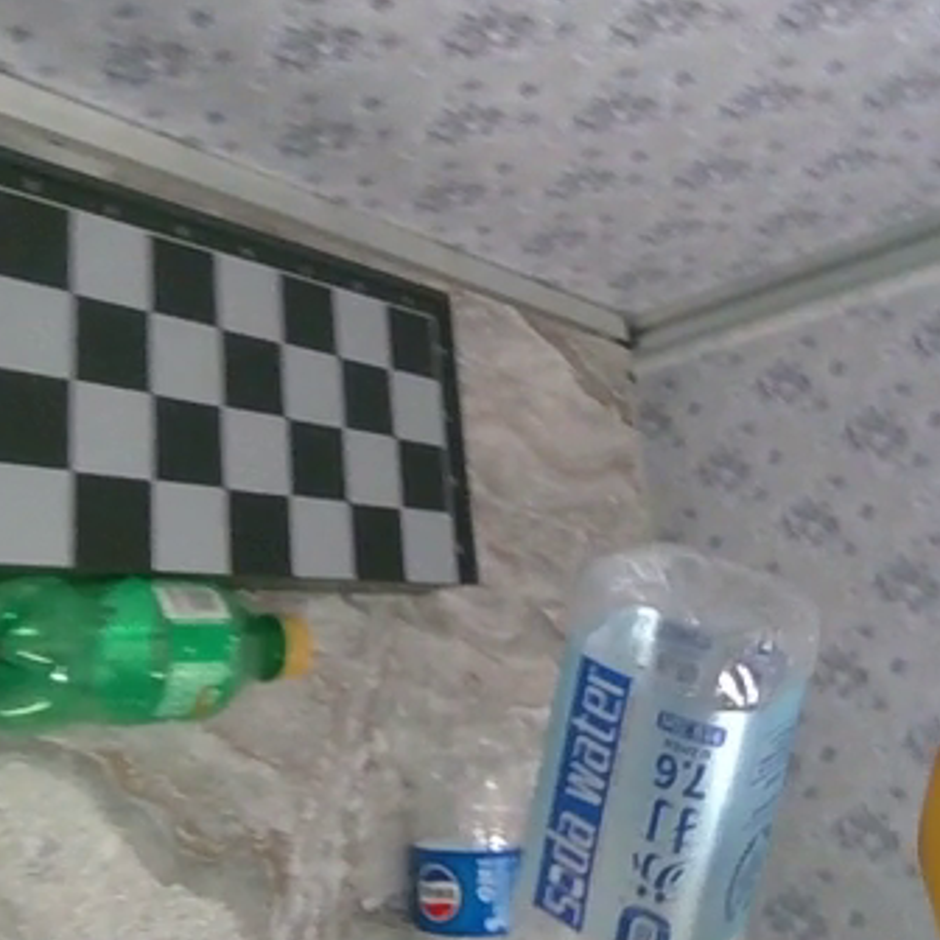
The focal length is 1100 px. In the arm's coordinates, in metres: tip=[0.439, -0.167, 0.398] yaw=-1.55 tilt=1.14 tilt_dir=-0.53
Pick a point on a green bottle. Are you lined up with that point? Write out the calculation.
Green bottle: pixel (96, 653)
Spot straight below the gripper: left of the picture
Error right in the picture ~ 0.153 m
Error up in the picture ~ 0.084 m
Picture right, in the arm's axes = (cos(yaw), sin(yaw)) = (cos(-1.55), sin(-1.55)) = (0.021, -1.000)
Picture up, in the arm's axes = (-sin(yaw), cos(yaw)) = (1.000, 0.021)
Move = error right * picture right + error up * picture up = 0.153 * (0.021, -1.000) + 0.084 * (1.000, 0.021) = (0.087, -0.151) m
New position = tip + move = (0.439, -0.167) + (0.087, -0.151) = (0.526, -0.318) m
Length of the move = sqrt(0.087**2 + (-0.151)**2) = 0.174 m
Lined up (within 0.02 m)? 0.174 >= 0.02, so no
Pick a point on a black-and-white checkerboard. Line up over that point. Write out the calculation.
Black-and-white checkerboard: pixel (138, 365)
Spot straight below the gripper: left of the picture
Error right in the picture ~ 0.162 m
Error up in the picture ~ 0.216 m
Picture right, in the arm's axes = (cos(yaw), sin(yaw)) = (cos(-1.55), sin(-1.55)) = (0.021, -1.000)
Picture up, in the arm's axes = (-sin(yaw), cos(yaw)) = (1.000, 0.021)
Move = error right * picture right + error up * picture up = 0.162 * (0.021, -1.000) + 0.216 * (1.000, 0.021) = (0.219, -0.157) m
New position = tip + move = (0.439, -0.167) + (0.219, -0.157) = (0.658, -0.324) m
Length of the move = sqrt(0.219**2 + (-0.157)**2) = 0.269 m
Lined up before the move (within 0.02 m)? 0.269 >= 0.02, so no
